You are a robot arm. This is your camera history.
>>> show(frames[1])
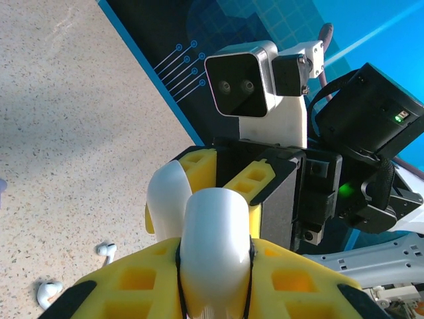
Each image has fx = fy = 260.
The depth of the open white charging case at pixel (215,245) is 6.8 centimetres.
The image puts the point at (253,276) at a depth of 6.5 centimetres.
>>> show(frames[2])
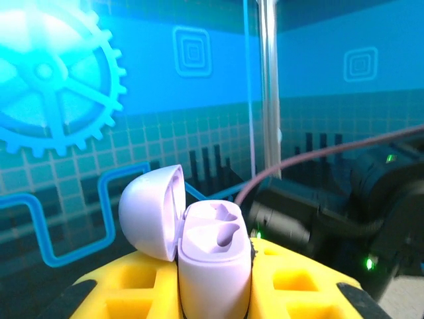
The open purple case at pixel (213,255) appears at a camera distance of 6.4 centimetres.
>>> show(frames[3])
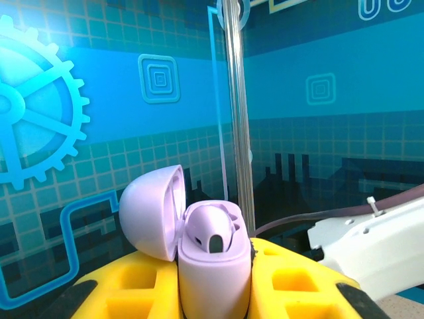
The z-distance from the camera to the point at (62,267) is 49.8 centimetres.
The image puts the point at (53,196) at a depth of 48.3 centimetres.
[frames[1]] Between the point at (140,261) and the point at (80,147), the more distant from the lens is the point at (80,147).
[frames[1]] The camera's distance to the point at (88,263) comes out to 30.7 centimetres.
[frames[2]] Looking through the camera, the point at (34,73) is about 42.5 centimetres away.
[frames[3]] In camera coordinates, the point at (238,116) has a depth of 82.5 centimetres.
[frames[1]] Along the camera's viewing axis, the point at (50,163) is 33.1 centimetres out.
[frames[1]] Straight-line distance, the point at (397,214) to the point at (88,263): 34.0 centimetres.
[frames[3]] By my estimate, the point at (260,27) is 74.2 centimetres from the camera.
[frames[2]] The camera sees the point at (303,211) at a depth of 20.6 centimetres.
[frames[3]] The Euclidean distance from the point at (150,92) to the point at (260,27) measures 38.5 centimetres.
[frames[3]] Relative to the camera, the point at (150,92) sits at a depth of 62.2 centimetres.
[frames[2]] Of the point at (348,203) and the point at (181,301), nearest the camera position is the point at (181,301).
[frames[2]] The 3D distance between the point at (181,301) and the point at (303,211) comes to 15.9 centimetres.
